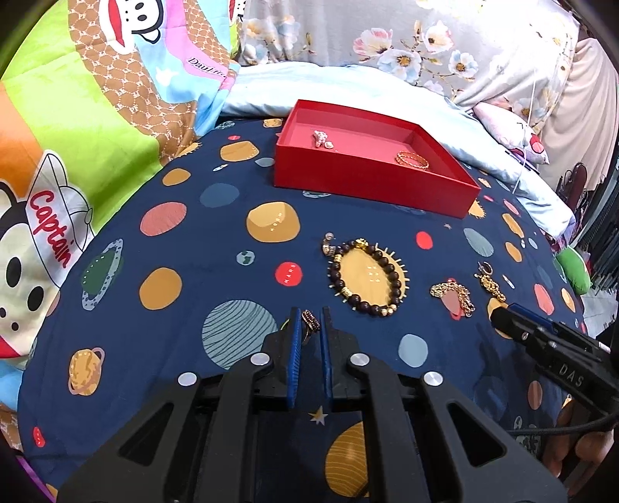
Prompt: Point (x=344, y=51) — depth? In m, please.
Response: 0.845 metres

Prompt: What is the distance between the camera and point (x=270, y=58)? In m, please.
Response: 0.894 metres

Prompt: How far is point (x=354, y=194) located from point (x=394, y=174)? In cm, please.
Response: 4.8 centimetres

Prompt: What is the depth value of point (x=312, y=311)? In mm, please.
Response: 157 millimetres

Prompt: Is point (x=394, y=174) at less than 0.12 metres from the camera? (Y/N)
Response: N

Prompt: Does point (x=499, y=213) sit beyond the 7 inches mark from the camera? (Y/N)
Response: Y

